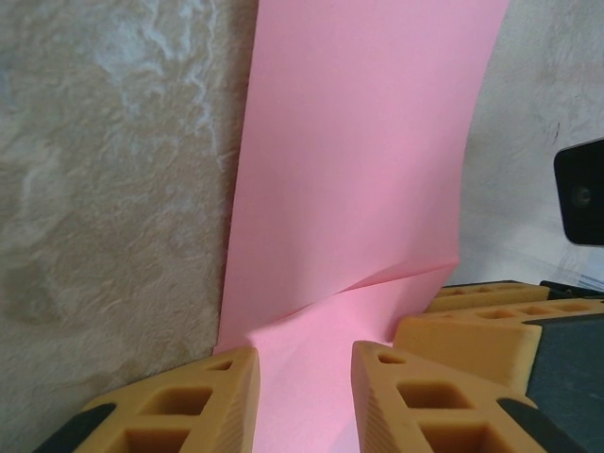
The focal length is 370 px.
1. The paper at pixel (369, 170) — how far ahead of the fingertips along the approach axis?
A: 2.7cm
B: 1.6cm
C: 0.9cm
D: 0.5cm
A: 2.7cm
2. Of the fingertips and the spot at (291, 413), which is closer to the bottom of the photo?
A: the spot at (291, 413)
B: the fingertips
A: the spot at (291, 413)
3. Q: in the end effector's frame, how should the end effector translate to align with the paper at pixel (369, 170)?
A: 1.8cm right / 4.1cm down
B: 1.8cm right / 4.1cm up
B: 1.8cm right / 4.1cm up
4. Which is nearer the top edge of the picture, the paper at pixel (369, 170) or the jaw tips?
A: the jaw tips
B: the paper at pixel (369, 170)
B: the paper at pixel (369, 170)
